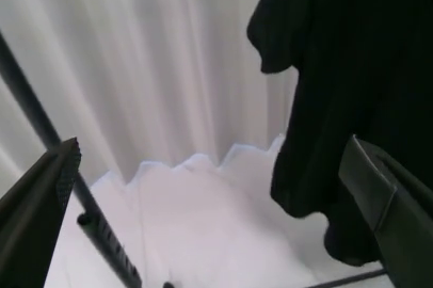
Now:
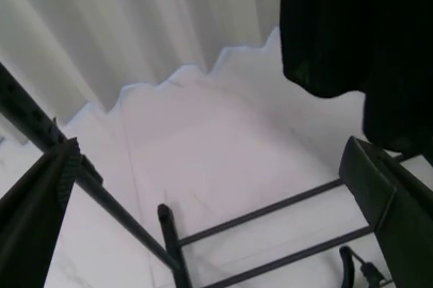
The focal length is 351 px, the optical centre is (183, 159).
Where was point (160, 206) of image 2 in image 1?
[166, 284]
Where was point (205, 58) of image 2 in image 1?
[217, 150]
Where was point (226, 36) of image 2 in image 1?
[238, 135]
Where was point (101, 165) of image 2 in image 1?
[116, 234]
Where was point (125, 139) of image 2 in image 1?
[139, 212]
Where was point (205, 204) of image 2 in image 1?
[205, 287]
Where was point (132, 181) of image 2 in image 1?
[142, 255]
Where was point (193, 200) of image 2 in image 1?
[195, 281]
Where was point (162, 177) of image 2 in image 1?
[169, 255]
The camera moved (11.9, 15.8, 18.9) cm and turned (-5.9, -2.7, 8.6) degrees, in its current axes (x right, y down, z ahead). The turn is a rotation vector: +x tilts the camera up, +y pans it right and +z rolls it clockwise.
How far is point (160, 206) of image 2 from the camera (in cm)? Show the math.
Same point in image 1: (166, 284)
Lens distortion: small
Without the rotation = (166, 284) rotated by (5.9, 2.7, -8.6) degrees = (198, 245)
Disparity in y = 245 − 206 = 39 px
Pixels from centre = 245 − 159 = 86 px
Depth = (focal length × move down − pixels from centre × move ahead) / disparity = (351 × 15.8 − 86 × 18.9) / 39 = (5545.8 − 1625.4) / 39 = 3920.4 / 39 = 100.5 cm
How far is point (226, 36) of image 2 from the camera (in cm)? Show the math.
Same point in image 1: (238, 135)
Lens distortion: small
Without the rotation = (238, 135) rotated by (5.9, 2.7, -8.6) degrees = (249, 89)
Disparity in y = 89 − 36 = 53 px
Pixels from centre = 89 − 159 = -70 px
Depth = (focal length × move down − pixels from centre × move ahead) / disparity = (351 × 15.8 − (-70) × 18.9) / 53 = (5545.8 − (-1323)) / 53 = 6868.8 / 53 = 129.6 cm
